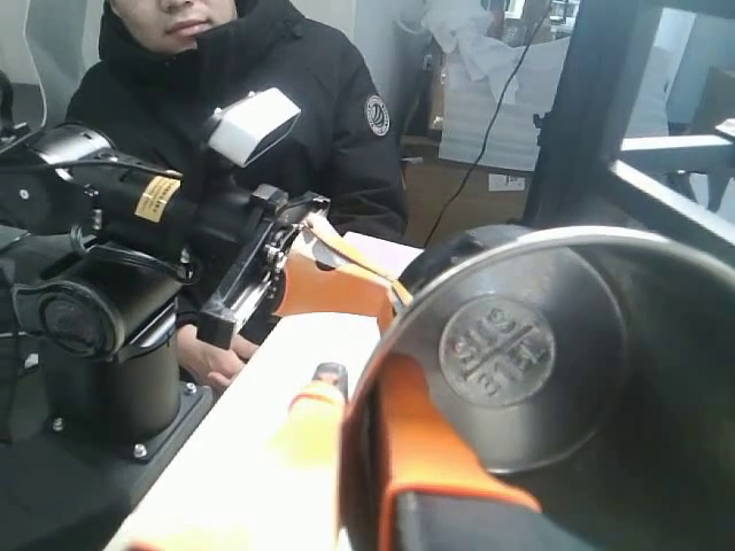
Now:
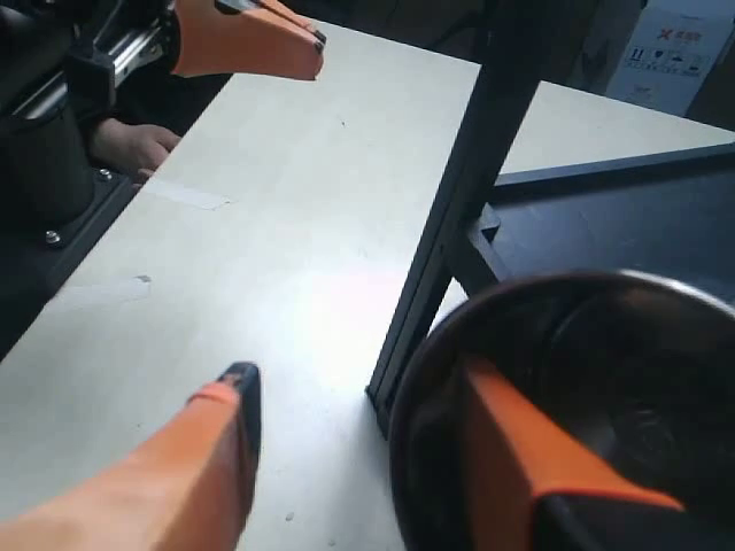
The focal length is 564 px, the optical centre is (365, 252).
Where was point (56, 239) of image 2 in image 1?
[143, 453]
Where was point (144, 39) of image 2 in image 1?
[258, 292]
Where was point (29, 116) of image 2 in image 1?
[143, 344]
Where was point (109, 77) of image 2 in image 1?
[233, 329]
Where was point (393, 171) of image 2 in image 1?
hidden
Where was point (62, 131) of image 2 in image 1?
[165, 354]
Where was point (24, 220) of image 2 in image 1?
[117, 435]
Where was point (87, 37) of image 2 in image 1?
[218, 295]
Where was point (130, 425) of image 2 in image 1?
out of view
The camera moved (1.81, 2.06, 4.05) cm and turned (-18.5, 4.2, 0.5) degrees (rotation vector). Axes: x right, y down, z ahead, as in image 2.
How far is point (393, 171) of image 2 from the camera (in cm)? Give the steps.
Match in image 1: hidden, so can't triangulate
Depth by eye ≈ 54.8 cm
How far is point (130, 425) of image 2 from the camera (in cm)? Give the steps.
Match in image 1: out of view, so can't triangulate
Depth by eye ≈ 33.7 cm
